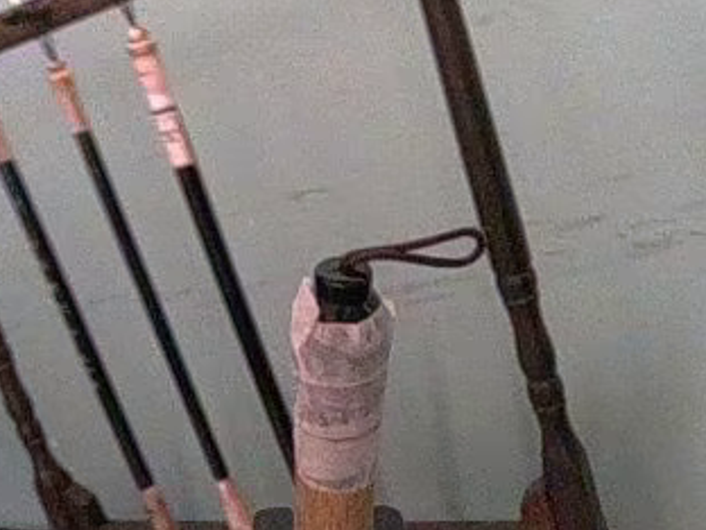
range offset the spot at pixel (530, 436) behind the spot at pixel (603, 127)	8.0 centimeters
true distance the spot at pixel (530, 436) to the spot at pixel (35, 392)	34.7 centimeters
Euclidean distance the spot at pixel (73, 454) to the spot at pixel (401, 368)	27.9 centimeters
